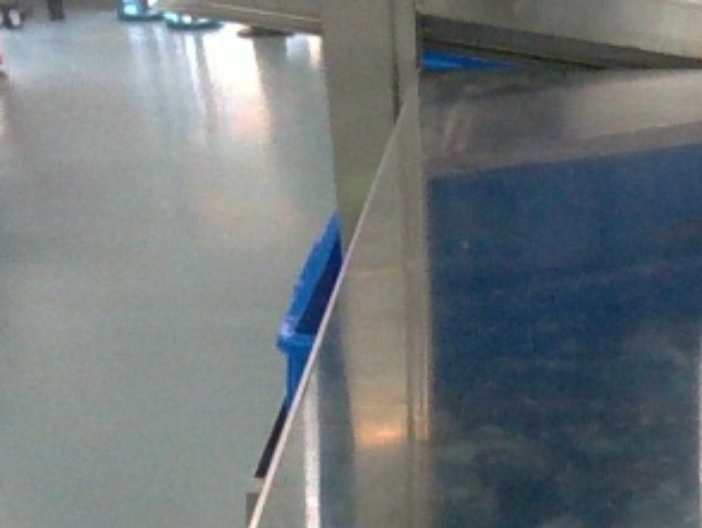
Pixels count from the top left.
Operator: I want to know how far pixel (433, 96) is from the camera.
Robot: Roughly 0.637 m from the viewpoint.
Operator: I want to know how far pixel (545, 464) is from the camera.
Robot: Roughly 0.266 m from the viewpoint.
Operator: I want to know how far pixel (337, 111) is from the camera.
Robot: Roughly 0.728 m from the viewpoint.
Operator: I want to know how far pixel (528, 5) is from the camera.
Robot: Roughly 0.699 m from the viewpoint.
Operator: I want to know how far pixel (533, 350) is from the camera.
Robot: Roughly 0.331 m from the viewpoint.
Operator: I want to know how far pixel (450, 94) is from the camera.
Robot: Roughly 0.643 m from the viewpoint.
